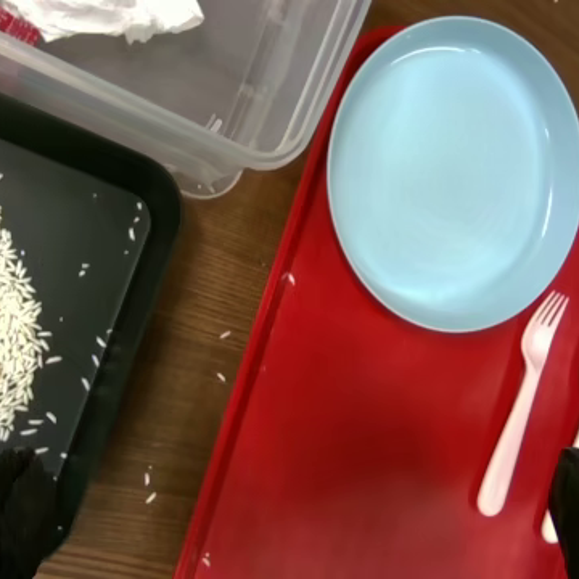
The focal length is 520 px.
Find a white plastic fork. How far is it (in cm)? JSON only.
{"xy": [542, 327], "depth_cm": 36.3}
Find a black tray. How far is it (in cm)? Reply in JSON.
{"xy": [84, 190], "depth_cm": 25.7}
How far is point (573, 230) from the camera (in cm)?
34.9
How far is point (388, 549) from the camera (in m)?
0.326
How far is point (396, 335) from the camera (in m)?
0.327
